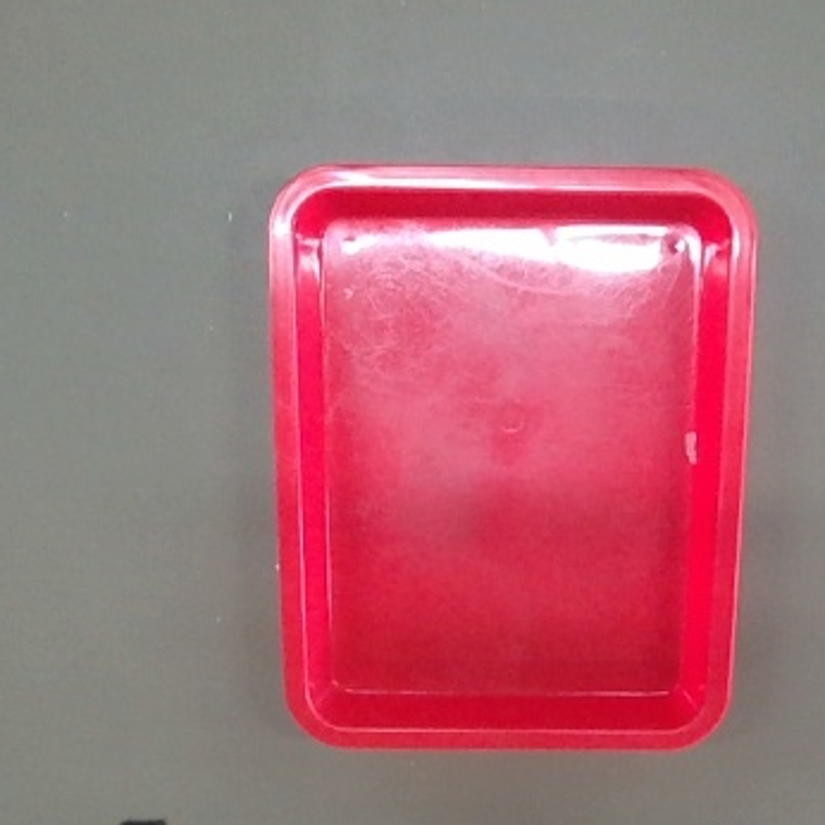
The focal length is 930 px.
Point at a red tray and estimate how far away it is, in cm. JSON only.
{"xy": [513, 346], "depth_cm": 53.6}
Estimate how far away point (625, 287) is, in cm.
53.0
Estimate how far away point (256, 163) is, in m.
0.518
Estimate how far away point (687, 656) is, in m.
0.568
